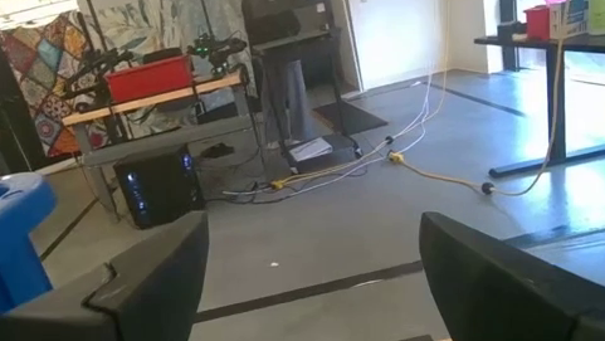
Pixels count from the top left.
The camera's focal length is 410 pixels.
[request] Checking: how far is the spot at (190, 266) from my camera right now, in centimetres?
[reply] 8 centimetres
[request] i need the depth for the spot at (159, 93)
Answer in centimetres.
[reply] 264 centimetres
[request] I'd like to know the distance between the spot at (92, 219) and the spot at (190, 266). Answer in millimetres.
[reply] 3420 millimetres
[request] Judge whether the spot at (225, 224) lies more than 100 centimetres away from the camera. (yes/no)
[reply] Yes
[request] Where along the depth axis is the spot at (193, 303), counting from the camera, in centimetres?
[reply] 9 centimetres
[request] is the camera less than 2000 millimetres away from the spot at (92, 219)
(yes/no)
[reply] No
